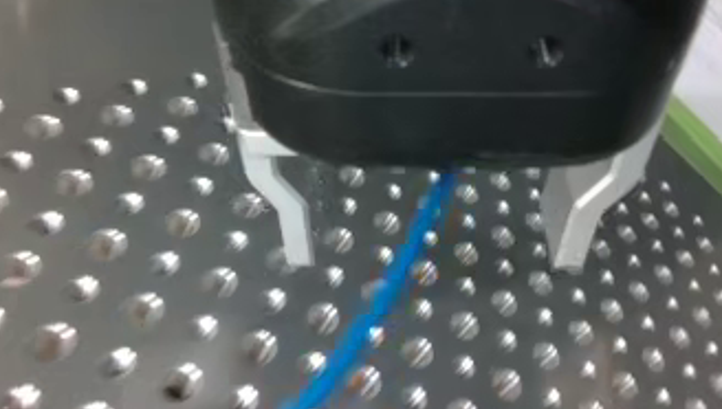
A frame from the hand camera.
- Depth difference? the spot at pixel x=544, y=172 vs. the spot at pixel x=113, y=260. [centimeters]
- The distance from the camera to the spot at pixel x=544, y=172 exceeds that to the spot at pixel x=113, y=260 by 9.7cm.
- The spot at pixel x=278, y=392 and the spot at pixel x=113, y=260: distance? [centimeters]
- The distance of the spot at pixel x=278, y=392 from the spot at pixel x=113, y=260 is about 5.1cm.
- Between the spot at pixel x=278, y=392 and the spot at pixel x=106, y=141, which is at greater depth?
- For the spot at pixel x=278, y=392 versus the spot at pixel x=106, y=141, the deeper object is the spot at pixel x=106, y=141.
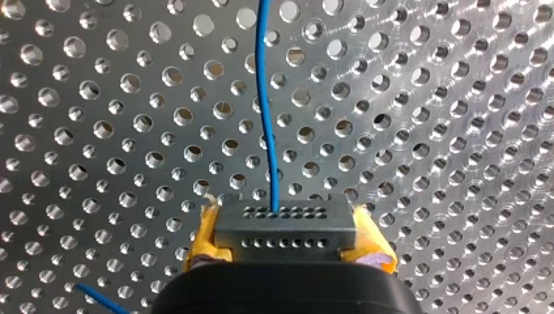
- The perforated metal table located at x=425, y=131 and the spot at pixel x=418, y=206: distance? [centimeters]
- The distance of the perforated metal table located at x=425, y=131 from the spot at pixel x=418, y=206 is about 4.5cm.
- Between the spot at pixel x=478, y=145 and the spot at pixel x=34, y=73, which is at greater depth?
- For the spot at pixel x=478, y=145 versus the spot at pixel x=34, y=73, the deeper object is the spot at pixel x=478, y=145.
